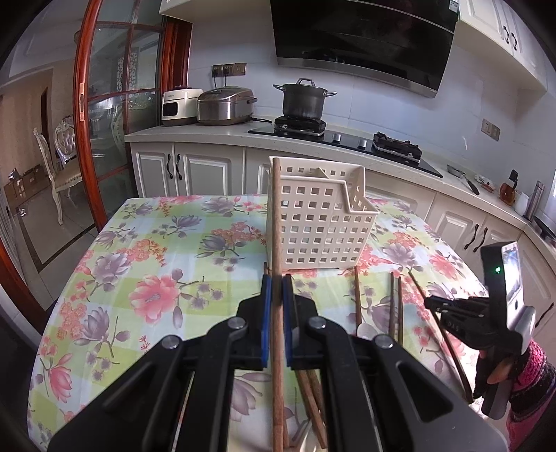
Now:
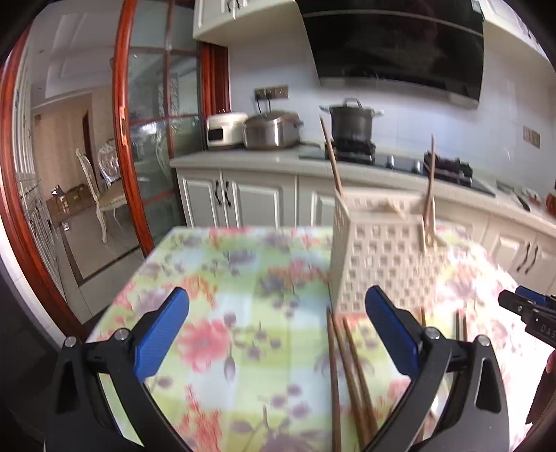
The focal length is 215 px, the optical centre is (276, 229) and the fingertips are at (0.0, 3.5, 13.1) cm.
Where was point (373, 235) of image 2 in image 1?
[299, 194]
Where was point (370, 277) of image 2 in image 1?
[299, 234]
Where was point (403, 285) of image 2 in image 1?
[332, 242]
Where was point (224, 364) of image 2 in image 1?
[172, 313]
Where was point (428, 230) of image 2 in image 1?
[358, 195]
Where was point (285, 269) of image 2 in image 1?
[227, 230]
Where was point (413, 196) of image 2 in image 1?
[347, 166]
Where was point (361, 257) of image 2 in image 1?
[289, 215]
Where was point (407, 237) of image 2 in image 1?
[331, 197]
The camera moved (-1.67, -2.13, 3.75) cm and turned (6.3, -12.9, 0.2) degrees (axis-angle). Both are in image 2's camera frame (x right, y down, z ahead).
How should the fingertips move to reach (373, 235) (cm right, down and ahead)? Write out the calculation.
In image 1: (299, 194)
Lens distortion: too large to triangulate
Estimated depth ≈ 19.7 cm
Right of the camera ≈ 9.6 cm
Down from the camera ≈ 0.6 cm
From the fingertips = (right, down, depth) − fingertips = (9.6, 0.6, 19.7) − (0.0, 3.5, 13.1) = (9.6, -2.9, 6.6) cm
Is that point where the fingertips would close? no
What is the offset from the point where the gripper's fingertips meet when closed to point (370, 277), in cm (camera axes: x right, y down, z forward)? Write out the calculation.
In image 1: (299, 234)
Lens distortion: too large to triangulate
Estimated depth ≈ 22.3 cm
Right of the camera ≈ 10.6 cm
Down from the camera ≈ 5.5 cm
From the fingertips = (right, down, depth) − fingertips = (10.6, 5.5, 22.3) − (0.0, 3.5, 13.1) = (10.6, 2.0, 9.2) cm
Is that point where the fingertips would close? no
